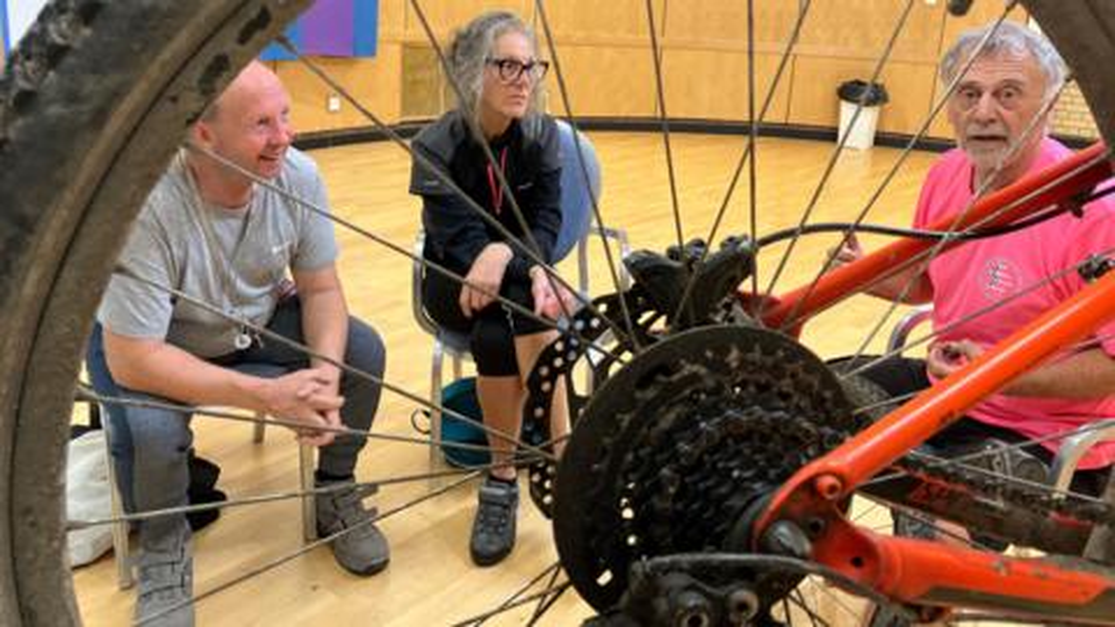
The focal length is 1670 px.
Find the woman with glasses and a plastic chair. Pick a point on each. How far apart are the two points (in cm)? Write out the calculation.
Woman with glasses: at (486, 244), depth: about 372.2 cm
Plastic chair: at (560, 251), depth: about 394.0 cm
Offset across the image: about 16.6 cm
Depth offset = 394.0 - 372.2 = 21.8 cm
Distance = sqrt(offset across the image^2 + depth offset^2) = sqrt(16.6^2 + 21.8^2) = 27.4 cm
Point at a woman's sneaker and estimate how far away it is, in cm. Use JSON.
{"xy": [493, 523], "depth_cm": 366.9}
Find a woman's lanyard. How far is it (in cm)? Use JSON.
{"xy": [495, 184], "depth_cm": 374.7}
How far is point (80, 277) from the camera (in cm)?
210.7
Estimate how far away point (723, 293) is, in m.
2.509
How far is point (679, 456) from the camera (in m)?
2.340
